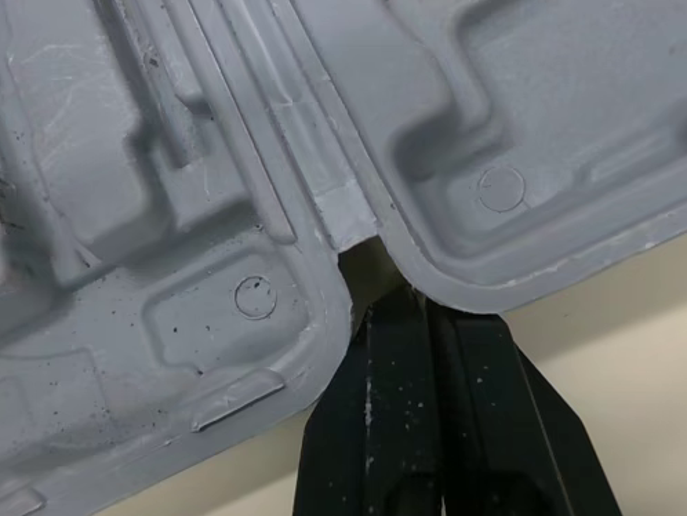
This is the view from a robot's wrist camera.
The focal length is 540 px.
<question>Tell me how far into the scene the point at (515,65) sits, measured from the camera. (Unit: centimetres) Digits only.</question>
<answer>9</answer>
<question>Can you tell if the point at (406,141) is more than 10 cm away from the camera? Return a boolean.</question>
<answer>False</answer>
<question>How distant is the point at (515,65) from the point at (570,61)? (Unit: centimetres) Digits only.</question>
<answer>1</answer>
